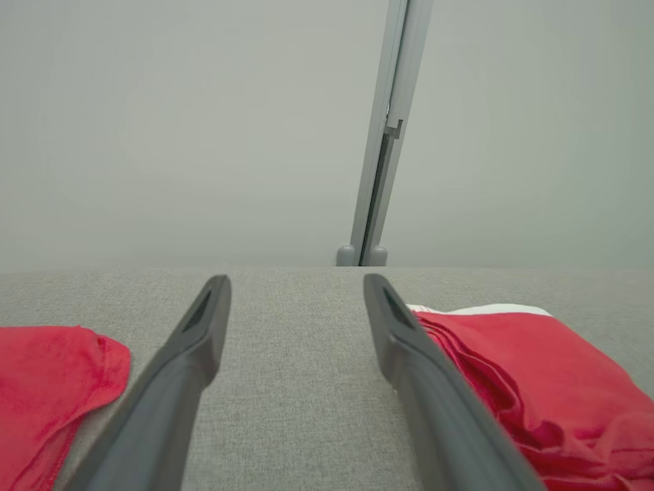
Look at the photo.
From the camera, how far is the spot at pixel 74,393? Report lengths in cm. 18.6
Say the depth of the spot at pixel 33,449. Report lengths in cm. 14.4
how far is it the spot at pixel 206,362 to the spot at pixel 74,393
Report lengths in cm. 17.8
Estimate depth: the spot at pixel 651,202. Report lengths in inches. 32.3
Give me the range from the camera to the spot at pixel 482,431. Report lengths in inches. 2.3
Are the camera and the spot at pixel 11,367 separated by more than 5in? yes
